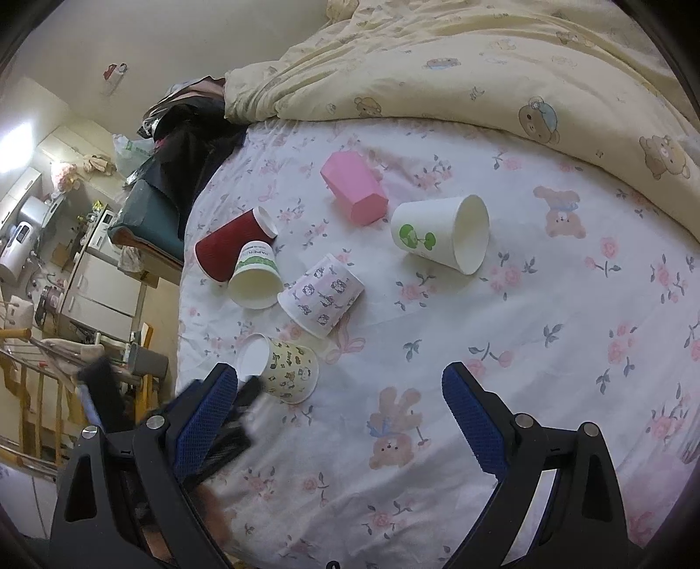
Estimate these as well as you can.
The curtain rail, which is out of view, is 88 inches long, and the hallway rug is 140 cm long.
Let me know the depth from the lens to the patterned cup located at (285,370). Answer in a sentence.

Along the camera's viewing axis, the patterned cup located at (285,370) is 25.0cm out.

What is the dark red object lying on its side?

The dark red object is a cup.

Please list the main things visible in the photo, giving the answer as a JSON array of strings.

["cups", "flowered sheet", "cream quilt", "chair", "dark clothing", "wall", "gripper"]

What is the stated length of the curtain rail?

88 inches

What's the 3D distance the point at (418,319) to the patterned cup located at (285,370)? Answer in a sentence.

Measured point to point, the point at (418,319) and the patterned cup located at (285,370) are 13.7cm apart.

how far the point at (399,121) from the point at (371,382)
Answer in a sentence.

The direct distance between the point at (399,121) and the point at (371,382) works out to 38.3cm.

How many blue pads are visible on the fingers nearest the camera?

There are two blue pads.

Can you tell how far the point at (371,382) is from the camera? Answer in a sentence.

The z-distance from the camera to the point at (371,382) is 24.6cm.

